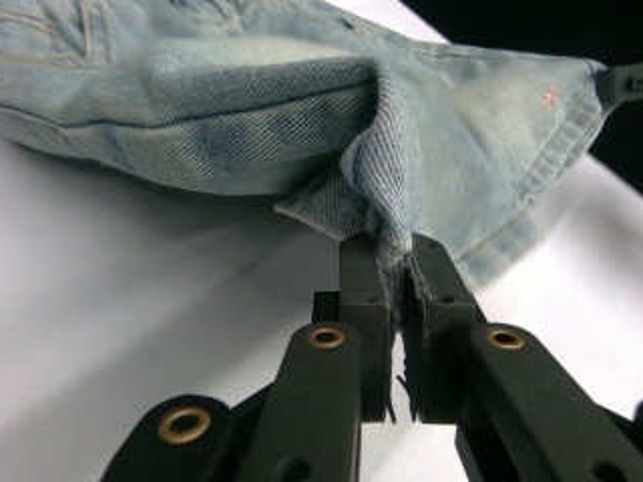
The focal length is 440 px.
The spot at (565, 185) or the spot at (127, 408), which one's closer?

the spot at (127, 408)

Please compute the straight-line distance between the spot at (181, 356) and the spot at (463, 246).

15.6 centimeters

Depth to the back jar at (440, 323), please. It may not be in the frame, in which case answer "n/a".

n/a

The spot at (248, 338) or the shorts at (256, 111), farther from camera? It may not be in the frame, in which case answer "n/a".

the spot at (248, 338)

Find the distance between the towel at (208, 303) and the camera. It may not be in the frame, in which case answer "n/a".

n/a

